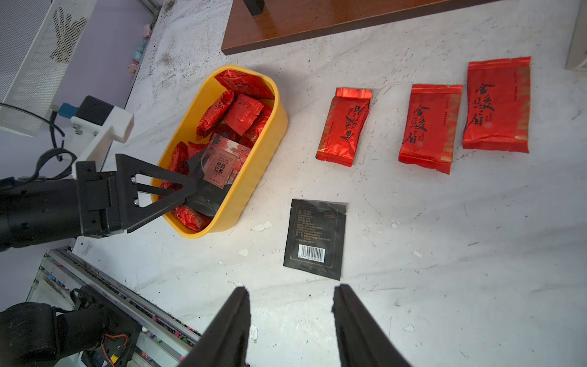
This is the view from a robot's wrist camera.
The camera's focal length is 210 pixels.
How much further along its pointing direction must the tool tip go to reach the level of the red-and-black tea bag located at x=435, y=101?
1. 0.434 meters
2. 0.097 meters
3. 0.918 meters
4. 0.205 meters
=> 4
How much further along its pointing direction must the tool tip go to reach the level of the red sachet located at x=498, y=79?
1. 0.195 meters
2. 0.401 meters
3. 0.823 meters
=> 1
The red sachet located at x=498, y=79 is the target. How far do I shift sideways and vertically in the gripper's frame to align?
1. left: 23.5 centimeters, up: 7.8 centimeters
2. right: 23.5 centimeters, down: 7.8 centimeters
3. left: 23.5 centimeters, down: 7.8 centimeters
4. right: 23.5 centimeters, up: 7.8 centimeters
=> 4
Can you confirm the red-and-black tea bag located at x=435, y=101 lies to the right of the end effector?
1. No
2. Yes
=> 2
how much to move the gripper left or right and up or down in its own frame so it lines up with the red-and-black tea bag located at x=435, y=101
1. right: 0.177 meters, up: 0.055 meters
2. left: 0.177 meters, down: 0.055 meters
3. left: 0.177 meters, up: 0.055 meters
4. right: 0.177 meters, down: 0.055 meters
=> 1
